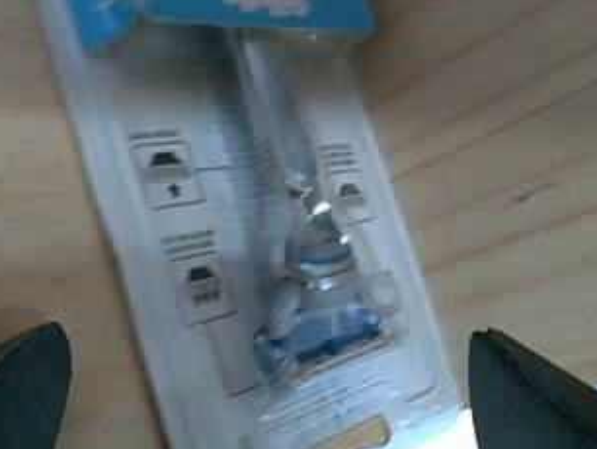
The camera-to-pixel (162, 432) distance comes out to 165 mm.
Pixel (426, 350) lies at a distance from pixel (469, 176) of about 53 mm.
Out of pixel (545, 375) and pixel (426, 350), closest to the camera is pixel (545, 375).
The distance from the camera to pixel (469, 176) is 223 mm.
